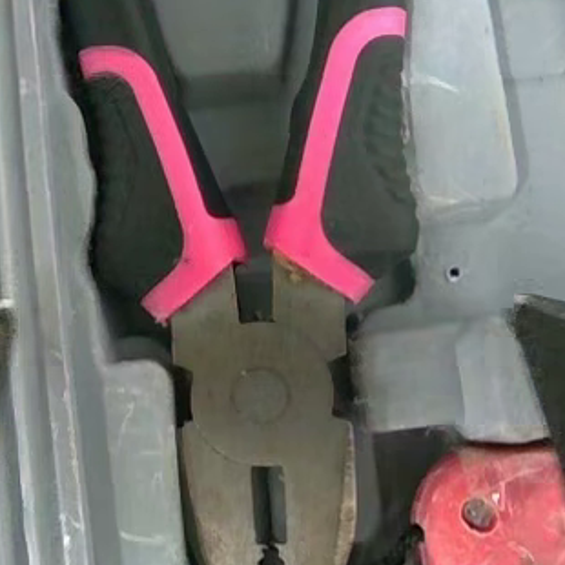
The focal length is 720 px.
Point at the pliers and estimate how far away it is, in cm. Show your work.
Location: (268, 451)
Endpoints: (96, 272), (413, 244)
Apparent span = √((413 − 96)² + (272 − 244)²) = 318 px
True span ≈ 4.7 cm
Depth = focal length × true span / apparent span = 720 × 4.7 / 318 = 10.6 cm
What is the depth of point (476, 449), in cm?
10.8
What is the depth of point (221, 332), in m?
0.106
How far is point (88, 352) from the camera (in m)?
0.106
